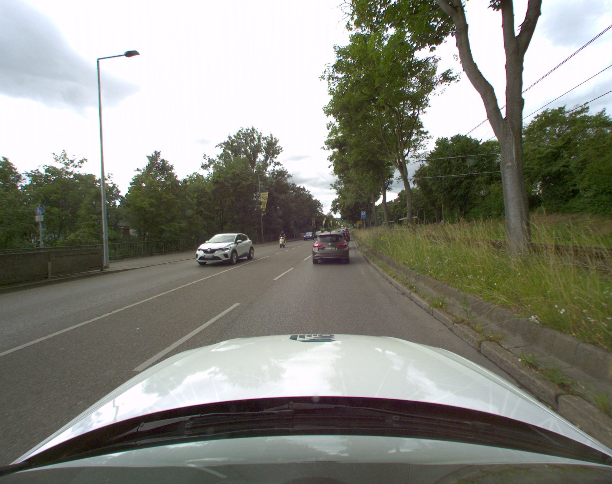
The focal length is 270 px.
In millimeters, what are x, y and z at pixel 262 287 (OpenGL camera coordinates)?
(-1225, -1248, -7802)

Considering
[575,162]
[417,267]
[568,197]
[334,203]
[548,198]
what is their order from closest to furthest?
[417,267], [575,162], [568,197], [548,198], [334,203]

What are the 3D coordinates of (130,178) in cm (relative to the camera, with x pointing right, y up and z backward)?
(-1504, 536, -2339)

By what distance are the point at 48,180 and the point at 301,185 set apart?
175ft

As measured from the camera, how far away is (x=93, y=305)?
6.03 meters

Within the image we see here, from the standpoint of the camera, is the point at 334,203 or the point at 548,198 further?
the point at 334,203

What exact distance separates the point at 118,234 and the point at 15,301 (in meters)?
15.9

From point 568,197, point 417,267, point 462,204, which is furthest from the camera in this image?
point 462,204

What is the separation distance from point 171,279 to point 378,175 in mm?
18527

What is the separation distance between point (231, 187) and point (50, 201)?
63.5 ft

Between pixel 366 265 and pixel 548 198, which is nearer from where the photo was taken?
pixel 366 265

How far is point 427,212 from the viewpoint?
64.5 metres

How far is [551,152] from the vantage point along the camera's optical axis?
21519 mm

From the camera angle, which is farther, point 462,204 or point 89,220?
point 462,204

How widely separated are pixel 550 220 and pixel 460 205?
1679 centimetres

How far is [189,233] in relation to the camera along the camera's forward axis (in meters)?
28.9

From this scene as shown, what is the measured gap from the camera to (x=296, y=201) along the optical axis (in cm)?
6116

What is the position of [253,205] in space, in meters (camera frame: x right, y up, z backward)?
(-7.05, 4.86, -36.89)

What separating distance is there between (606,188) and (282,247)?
24195 millimetres

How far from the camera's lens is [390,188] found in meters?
22.2

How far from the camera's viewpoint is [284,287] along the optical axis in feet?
25.5

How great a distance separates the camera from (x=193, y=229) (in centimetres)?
2892

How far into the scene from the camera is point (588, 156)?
64.4 feet
